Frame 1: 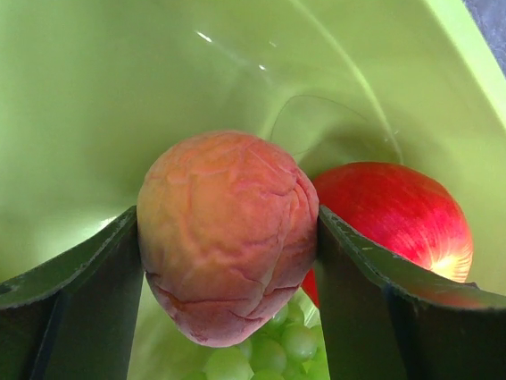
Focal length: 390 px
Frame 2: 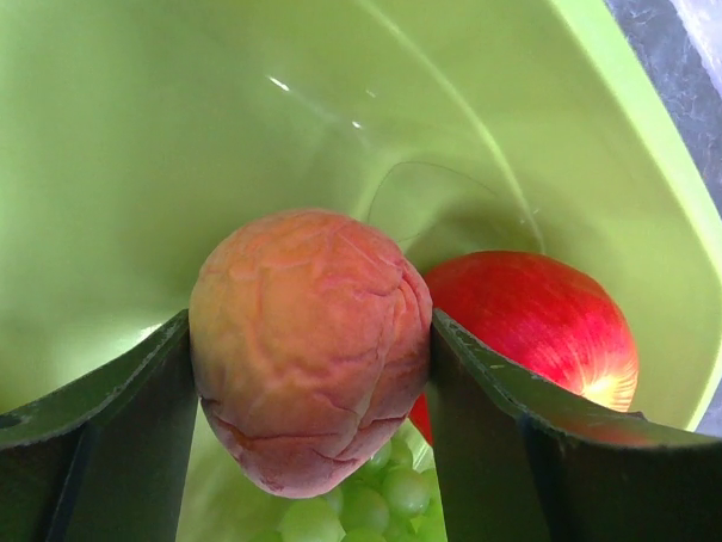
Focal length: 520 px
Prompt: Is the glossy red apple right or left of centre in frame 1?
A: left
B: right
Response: B

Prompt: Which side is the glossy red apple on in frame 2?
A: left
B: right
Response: B

